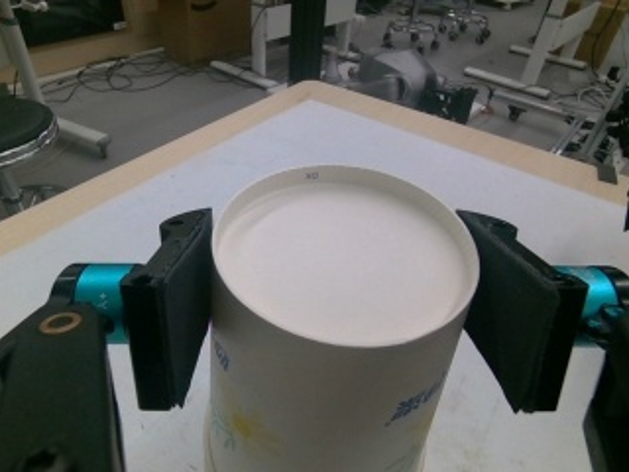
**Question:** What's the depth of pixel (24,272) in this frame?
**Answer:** 320 millimeters

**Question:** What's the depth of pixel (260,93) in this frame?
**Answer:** 2195 millimeters

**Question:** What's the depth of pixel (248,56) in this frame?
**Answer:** 2552 millimeters

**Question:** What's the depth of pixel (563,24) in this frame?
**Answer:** 2273 millimeters

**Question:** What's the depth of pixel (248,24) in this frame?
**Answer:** 2496 millimeters

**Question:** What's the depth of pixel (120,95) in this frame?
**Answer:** 2084 millimeters

